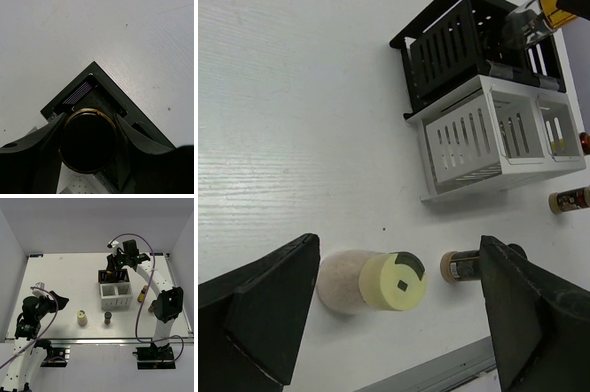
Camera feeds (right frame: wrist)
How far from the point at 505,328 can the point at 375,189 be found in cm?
31.5

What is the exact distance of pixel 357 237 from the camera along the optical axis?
38.4 centimetres

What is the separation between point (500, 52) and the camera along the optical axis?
1.334ft

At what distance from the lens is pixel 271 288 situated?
10.0 cm

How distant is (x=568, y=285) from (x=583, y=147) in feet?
1.69

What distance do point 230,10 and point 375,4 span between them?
0.20 meters

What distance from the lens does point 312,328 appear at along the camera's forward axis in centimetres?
33.5

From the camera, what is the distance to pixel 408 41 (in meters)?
0.48

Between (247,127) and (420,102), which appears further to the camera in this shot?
(420,102)

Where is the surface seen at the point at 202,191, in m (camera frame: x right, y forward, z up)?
(-0.166, 0.307, 0.004)

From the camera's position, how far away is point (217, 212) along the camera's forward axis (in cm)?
31.0

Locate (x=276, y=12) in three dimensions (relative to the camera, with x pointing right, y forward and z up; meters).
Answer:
(-0.127, 0.384, 0.198)

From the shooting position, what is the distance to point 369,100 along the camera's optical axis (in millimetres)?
432

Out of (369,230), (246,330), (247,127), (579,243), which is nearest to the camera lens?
(246,330)

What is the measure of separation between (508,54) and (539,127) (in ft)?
0.32

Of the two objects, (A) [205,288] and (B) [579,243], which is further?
(B) [579,243]

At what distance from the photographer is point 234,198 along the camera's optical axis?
32.0cm

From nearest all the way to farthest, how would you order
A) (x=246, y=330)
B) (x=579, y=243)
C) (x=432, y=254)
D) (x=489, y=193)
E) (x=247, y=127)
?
1. (x=246, y=330)
2. (x=247, y=127)
3. (x=432, y=254)
4. (x=489, y=193)
5. (x=579, y=243)

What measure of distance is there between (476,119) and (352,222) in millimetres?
176

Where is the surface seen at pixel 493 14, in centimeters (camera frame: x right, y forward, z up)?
(12.1, 41.6, 21.9)

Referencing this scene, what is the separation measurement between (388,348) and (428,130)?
26.4cm

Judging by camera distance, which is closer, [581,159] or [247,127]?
[247,127]

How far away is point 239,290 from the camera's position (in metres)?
0.09
